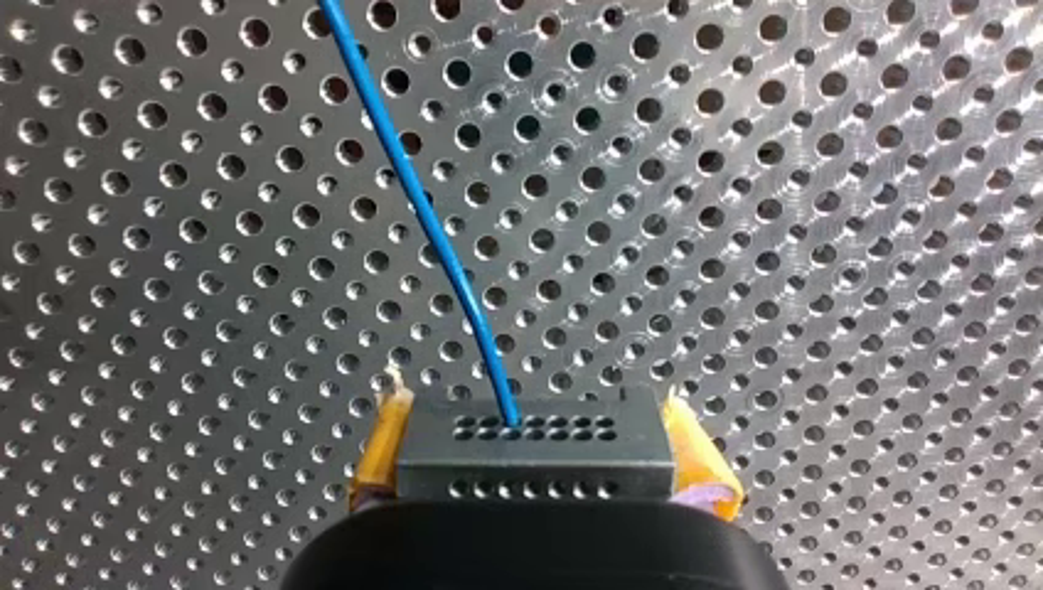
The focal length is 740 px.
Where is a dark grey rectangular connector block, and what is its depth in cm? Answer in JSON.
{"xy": [584, 451], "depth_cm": 10.7}
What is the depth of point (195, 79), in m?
0.24
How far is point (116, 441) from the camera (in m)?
0.30
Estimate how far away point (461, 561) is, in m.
0.08
